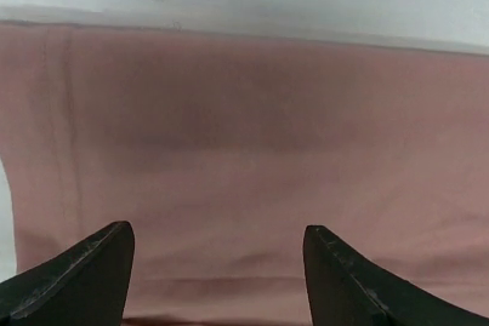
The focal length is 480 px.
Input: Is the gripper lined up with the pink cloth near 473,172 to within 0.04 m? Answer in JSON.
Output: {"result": false}
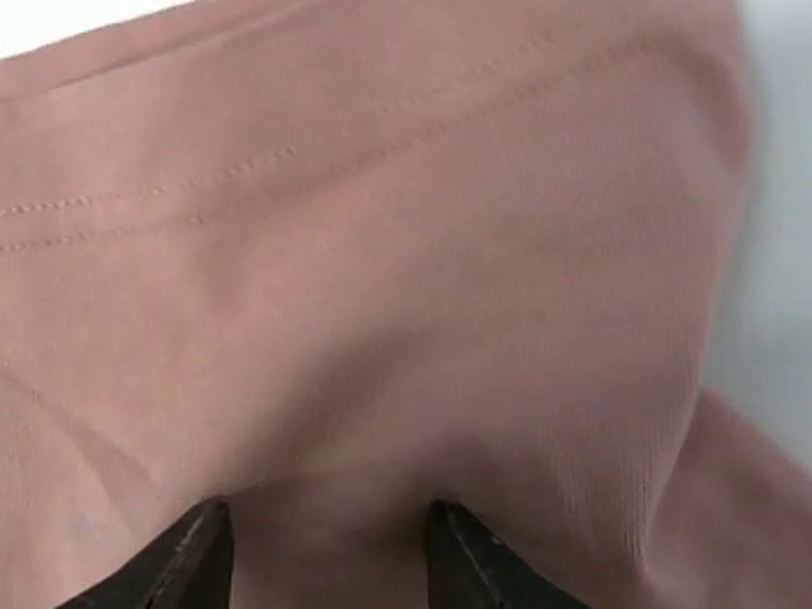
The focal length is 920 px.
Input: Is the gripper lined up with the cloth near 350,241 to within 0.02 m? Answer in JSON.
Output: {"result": false}
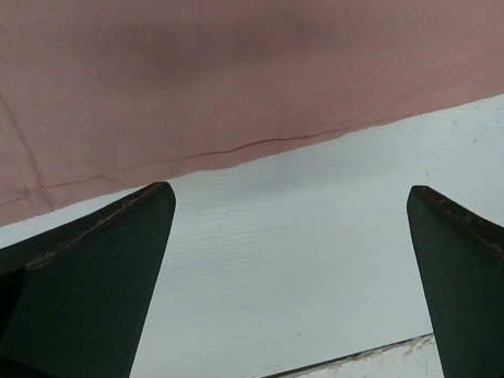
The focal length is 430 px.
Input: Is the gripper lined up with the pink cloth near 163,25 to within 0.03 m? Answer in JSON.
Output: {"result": false}
